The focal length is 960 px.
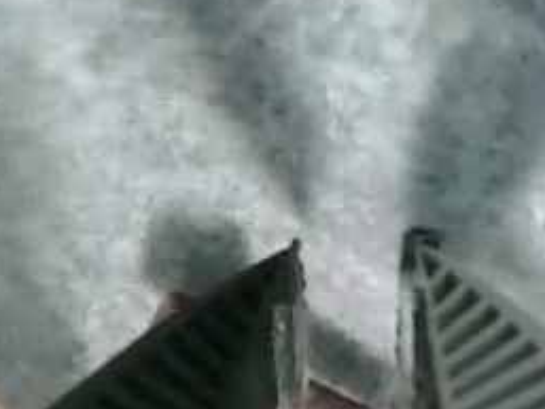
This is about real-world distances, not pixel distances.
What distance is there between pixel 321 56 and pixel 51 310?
0.06m

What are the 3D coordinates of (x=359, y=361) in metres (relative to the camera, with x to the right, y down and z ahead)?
(0.013, 0.023, 0.142)

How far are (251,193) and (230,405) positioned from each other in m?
0.03

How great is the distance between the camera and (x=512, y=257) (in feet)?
0.41

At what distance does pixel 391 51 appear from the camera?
112mm

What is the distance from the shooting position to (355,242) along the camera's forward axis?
0.425ft

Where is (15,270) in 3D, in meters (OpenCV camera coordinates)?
(-0.038, 0.010, 0.147)

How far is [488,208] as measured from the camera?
121mm

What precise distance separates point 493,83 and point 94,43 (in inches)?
1.95

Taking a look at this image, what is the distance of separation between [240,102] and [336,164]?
15 mm

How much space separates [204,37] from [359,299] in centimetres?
4.4

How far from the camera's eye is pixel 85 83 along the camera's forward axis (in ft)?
0.41

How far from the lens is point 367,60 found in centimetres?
11.3

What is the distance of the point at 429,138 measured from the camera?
117 mm

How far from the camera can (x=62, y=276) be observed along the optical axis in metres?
0.14

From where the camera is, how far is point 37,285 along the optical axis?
0.15m

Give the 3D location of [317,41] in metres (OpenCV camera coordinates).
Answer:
(0.005, -0.019, 0.113)

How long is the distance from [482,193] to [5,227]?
0.226ft
